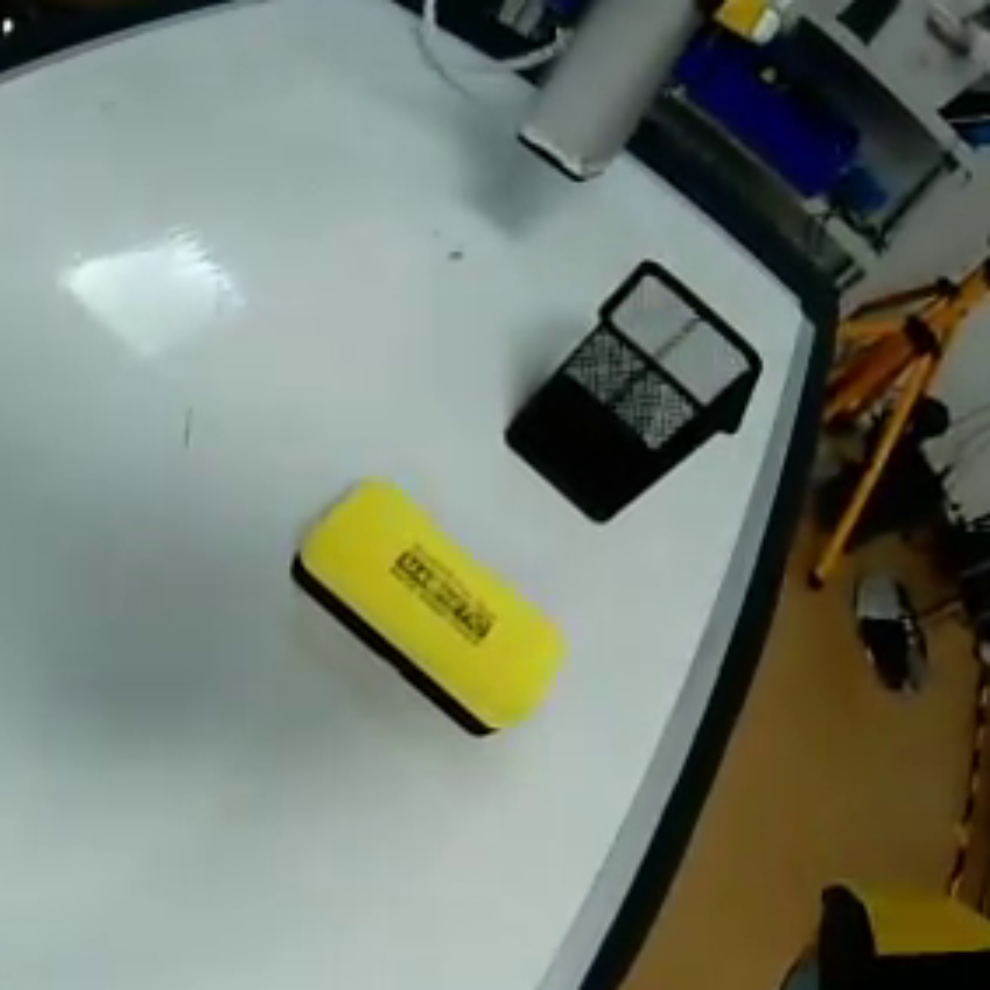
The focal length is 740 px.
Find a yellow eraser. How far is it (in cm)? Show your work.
Pixel: (376, 561)
Opposite edges: (326, 518), (538, 701)
Size in the image = sqrt((538 - 326)^2 + (701 - 518)^2) = 280 px
Real size: about 11.1 cm
Depth = focal length * real size / size in the image = 740 * 11.1 / 280 = 29.3 cm
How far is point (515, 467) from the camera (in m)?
0.367
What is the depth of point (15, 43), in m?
0.378
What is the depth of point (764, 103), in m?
1.380
